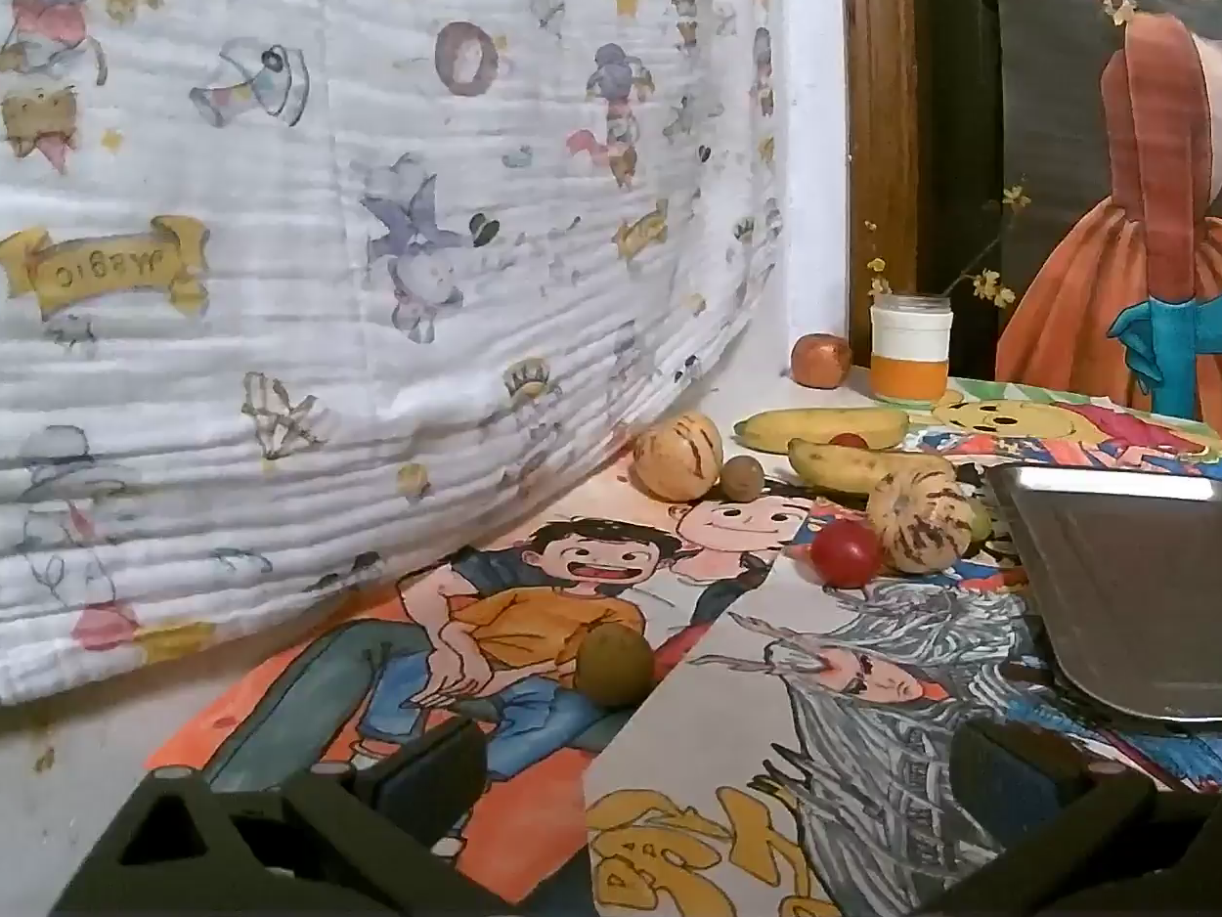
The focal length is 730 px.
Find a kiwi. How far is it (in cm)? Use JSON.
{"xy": [616, 664], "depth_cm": 23.9}
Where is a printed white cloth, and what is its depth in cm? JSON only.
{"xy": [321, 263], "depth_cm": 20.9}
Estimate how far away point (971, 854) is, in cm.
16.4
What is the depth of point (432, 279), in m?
0.259
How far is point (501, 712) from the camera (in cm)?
23.3
